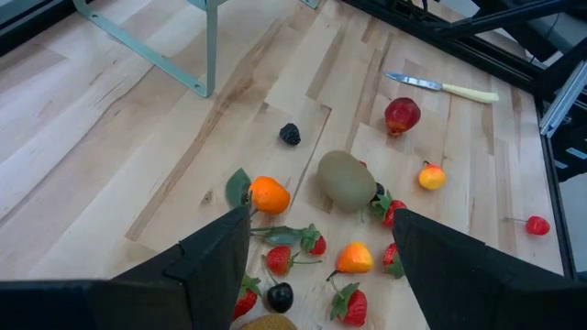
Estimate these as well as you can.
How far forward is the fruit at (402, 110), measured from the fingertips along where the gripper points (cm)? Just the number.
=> 31.0
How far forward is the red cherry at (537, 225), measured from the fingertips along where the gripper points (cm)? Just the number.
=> 24.7
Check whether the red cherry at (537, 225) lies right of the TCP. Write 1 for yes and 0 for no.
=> 1
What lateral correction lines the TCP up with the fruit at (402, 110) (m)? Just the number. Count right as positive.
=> 0.133
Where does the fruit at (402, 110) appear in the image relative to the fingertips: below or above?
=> above
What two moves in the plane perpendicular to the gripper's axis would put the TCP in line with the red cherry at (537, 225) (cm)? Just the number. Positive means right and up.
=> 31.0, -15.0
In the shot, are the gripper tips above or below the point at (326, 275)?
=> above
